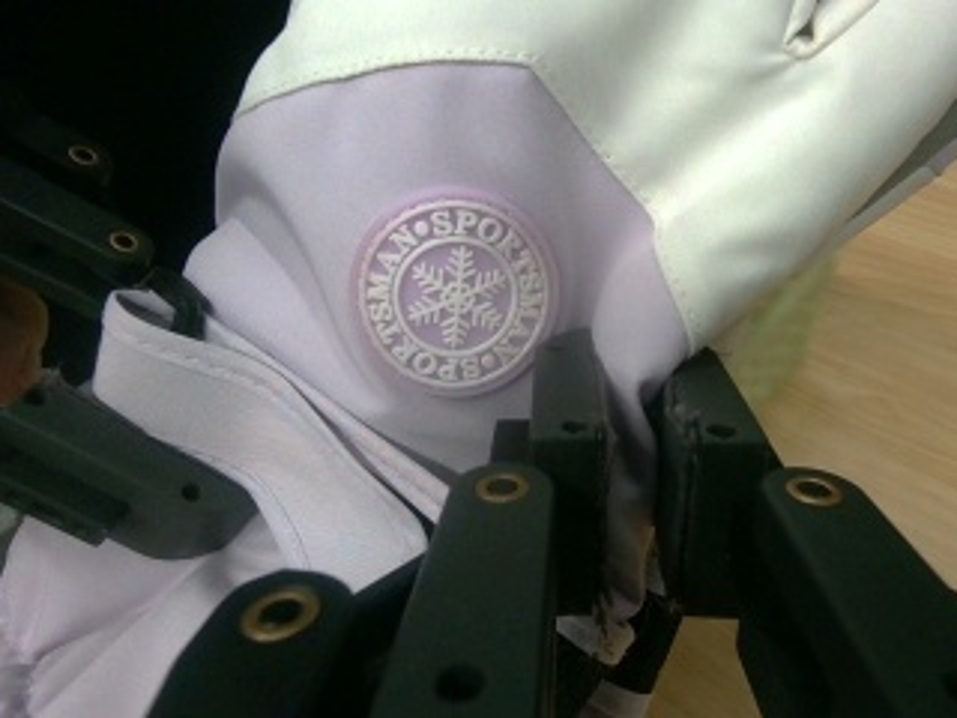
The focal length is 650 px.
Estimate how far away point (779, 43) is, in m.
0.08
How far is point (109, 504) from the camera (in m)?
0.09
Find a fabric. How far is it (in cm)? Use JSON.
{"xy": [629, 450], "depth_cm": 9.4}
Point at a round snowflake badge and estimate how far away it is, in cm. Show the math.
Location: (456, 288)
Edges: (366, 243), (539, 337)
Size in the image = √((539 − 366)² + (337 − 243)²) = 197 px
Physical size ≈ 2.7 cm
Depth = focal length × physical size ÷ size in the image = 650 × 2.7 ÷ 197 = 8.9 cm
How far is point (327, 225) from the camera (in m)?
0.09
